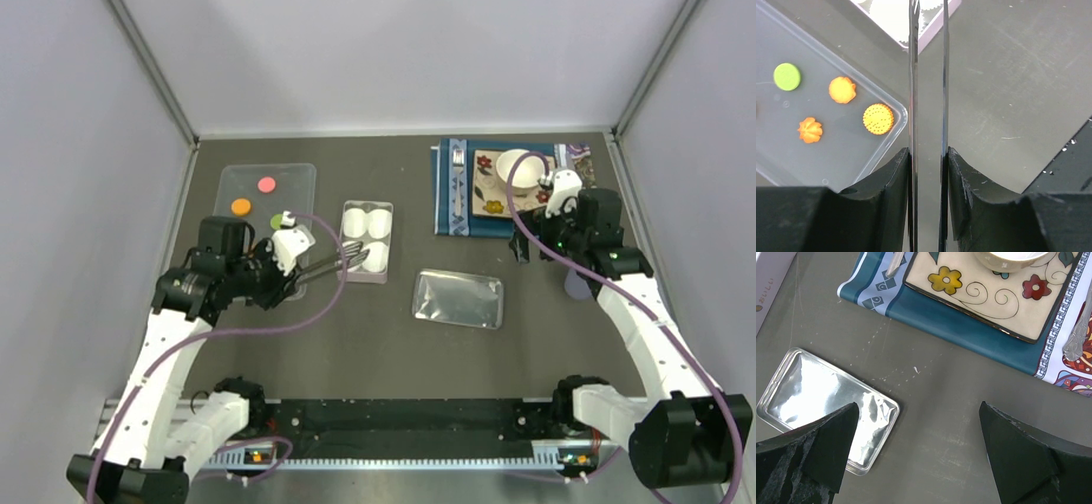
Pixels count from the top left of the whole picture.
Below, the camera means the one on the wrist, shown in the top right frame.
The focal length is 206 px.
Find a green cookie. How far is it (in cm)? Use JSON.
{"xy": [787, 77], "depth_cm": 33.5}
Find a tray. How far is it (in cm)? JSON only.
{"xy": [861, 157], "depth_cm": 34.4}
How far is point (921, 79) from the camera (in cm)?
32.0
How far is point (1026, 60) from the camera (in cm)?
30.0
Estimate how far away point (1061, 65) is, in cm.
29.5
